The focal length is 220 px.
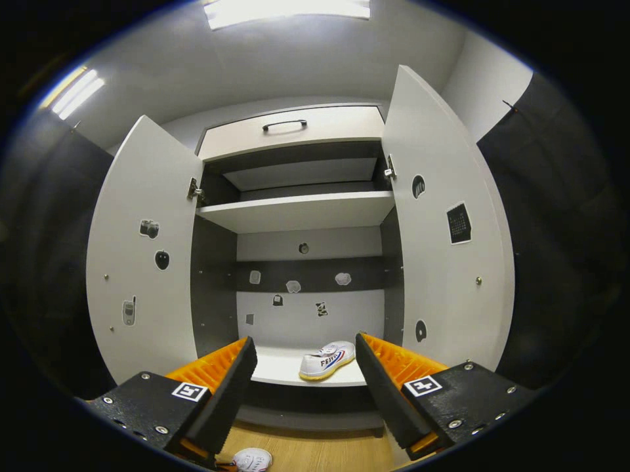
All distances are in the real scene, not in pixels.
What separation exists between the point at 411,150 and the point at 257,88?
88.31 inches

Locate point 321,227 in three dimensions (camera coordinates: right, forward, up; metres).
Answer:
(0.026, 0.775, 0.034)

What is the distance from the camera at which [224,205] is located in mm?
503

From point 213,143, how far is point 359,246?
65.2cm

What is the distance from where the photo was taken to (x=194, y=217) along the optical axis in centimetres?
49.9

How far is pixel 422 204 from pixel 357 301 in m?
0.55

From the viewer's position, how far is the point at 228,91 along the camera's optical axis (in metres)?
1.62

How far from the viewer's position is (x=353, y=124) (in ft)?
1.66

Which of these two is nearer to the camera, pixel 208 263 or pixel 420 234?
pixel 420 234

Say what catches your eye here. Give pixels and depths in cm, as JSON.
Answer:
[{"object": "cabinet", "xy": [300, 213], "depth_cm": 57.3}]

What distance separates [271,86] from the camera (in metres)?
1.66

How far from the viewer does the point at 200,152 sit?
54.1cm

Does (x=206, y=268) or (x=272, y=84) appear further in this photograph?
(x=272, y=84)

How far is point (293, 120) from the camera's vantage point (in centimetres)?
52.3

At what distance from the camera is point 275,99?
183.6 cm

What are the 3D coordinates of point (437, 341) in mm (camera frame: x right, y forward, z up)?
(177, 226, -166)

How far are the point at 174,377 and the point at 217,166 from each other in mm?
654

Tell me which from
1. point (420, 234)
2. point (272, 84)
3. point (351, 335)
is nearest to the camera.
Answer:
point (420, 234)
